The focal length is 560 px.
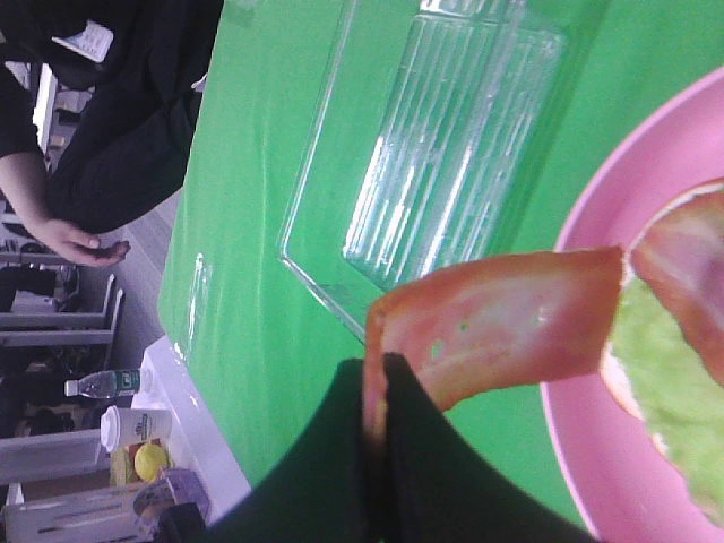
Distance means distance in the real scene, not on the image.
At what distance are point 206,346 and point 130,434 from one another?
2.354 ft

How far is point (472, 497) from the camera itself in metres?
0.07

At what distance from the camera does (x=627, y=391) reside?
8.06 inches

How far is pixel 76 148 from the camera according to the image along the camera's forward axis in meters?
1.04

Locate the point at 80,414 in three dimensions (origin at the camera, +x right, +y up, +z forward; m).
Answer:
(-1.496, -0.868, 3.039)

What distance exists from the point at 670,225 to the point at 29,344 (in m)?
3.49

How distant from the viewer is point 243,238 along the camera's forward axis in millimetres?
527

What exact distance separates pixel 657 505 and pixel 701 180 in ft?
0.40

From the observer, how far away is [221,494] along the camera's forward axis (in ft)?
3.33

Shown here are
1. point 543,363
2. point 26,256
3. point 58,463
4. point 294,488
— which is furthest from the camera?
point 26,256

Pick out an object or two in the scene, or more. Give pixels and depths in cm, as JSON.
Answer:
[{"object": "plate", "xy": [577, 451], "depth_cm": 21.9}, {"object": "person", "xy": [91, 114], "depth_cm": 105.4}]

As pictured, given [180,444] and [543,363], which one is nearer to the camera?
[543,363]

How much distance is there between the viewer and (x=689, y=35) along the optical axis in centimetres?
23.0

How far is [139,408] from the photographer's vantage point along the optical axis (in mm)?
1191

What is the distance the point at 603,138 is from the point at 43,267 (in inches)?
156.72

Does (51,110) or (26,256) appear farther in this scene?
(26,256)

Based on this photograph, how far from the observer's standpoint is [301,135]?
0.46 metres

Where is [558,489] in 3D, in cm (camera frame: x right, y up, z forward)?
(8.8, -10.7, 25.8)
